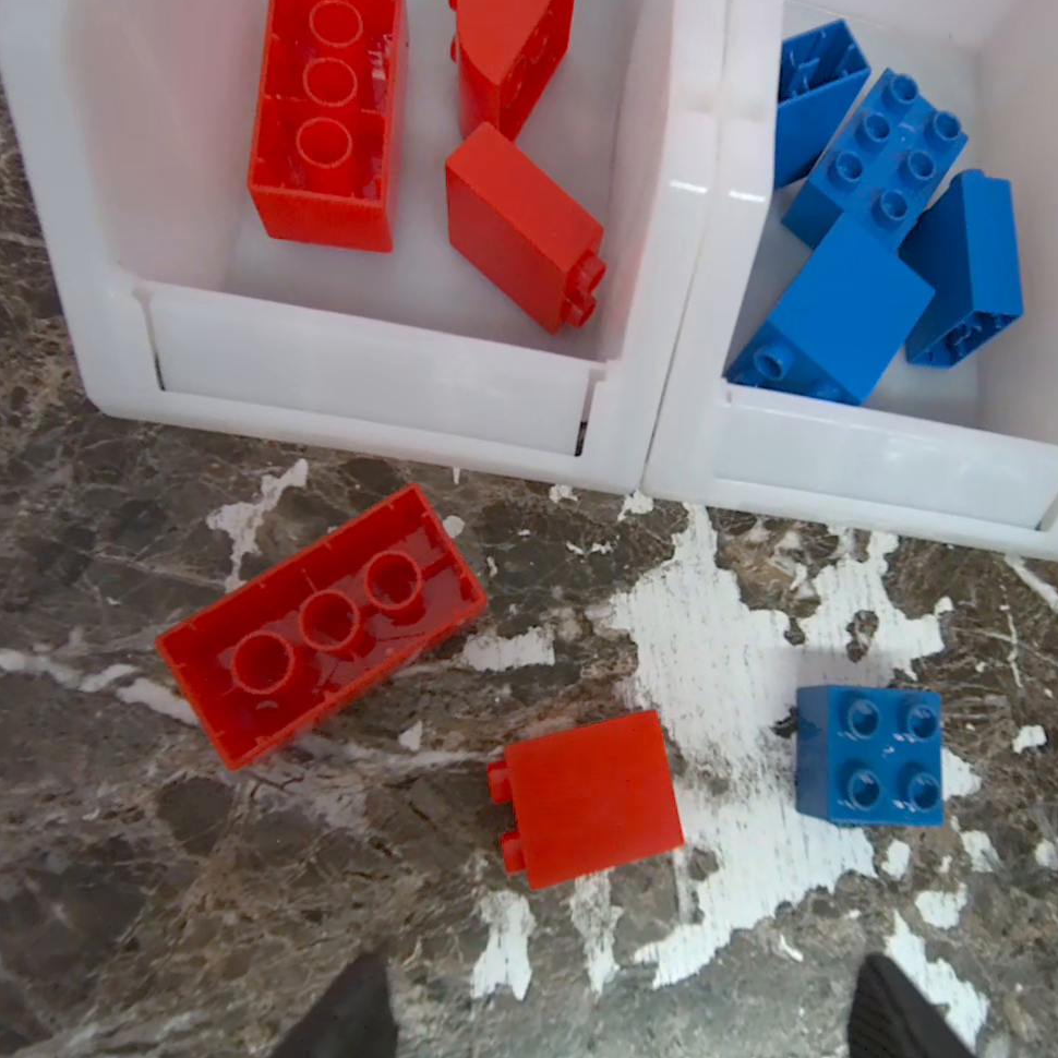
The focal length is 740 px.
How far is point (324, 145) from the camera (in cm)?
18.6
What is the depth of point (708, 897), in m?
0.19
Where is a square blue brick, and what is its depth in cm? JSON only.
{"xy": [821, 349], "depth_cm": 18.5}
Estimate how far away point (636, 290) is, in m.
0.15
